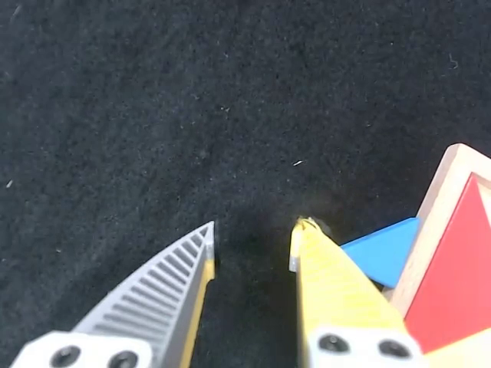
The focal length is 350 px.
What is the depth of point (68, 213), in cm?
14.6
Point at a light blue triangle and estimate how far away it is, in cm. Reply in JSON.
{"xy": [384, 251], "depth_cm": 15.5}
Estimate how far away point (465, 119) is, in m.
0.17
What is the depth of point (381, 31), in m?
0.17
